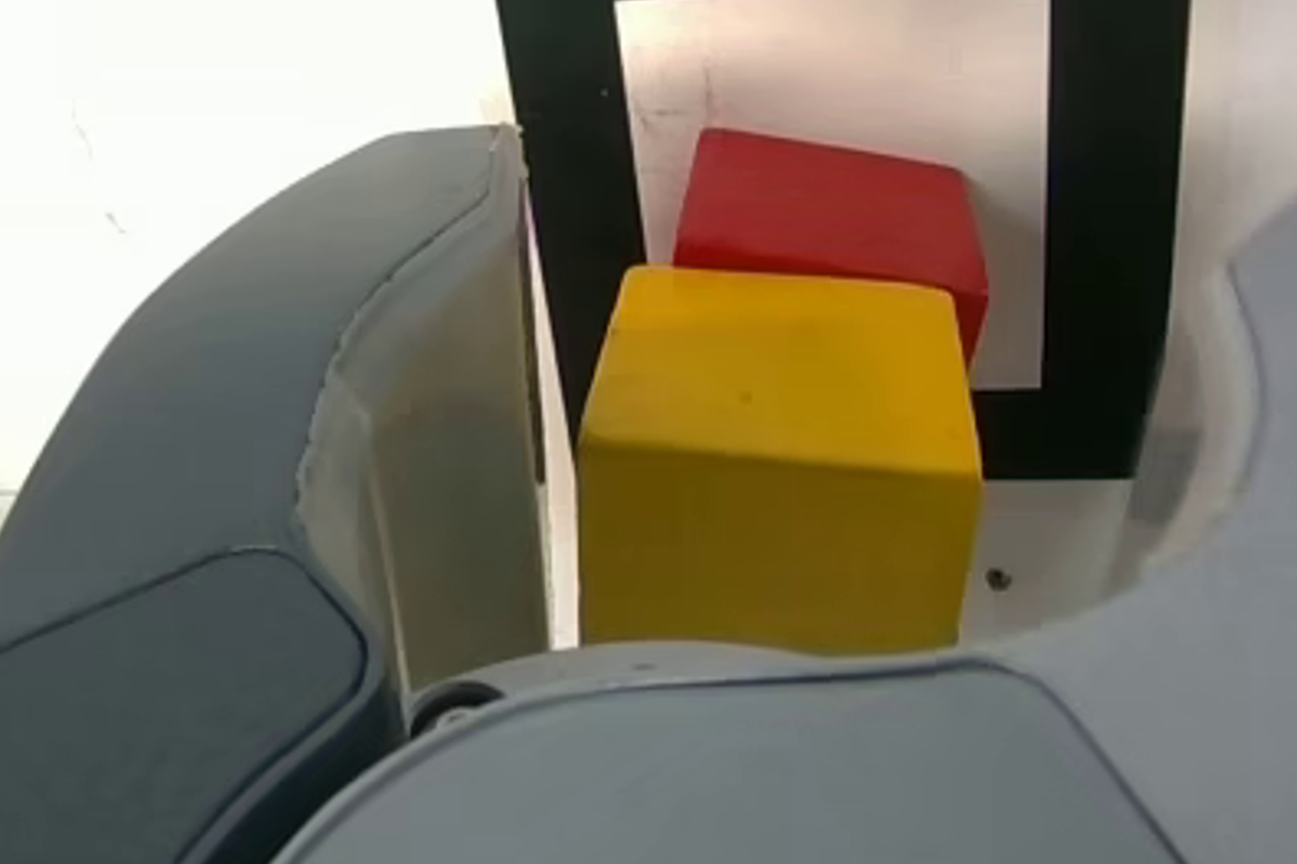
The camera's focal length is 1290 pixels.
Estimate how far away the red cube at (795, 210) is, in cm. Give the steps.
Physical size ≈ 4.2 cm
Endpoints: (690, 177), (987, 271)
Size in the image = √((987 − 690)² + (271 − 177)²) = 312 px
Depth = focal length × physical size / size in the image = 1290 × 4.2 / 312 = 17.4 cm
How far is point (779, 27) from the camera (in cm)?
18.8
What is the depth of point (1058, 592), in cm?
22.3
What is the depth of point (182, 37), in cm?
21.1
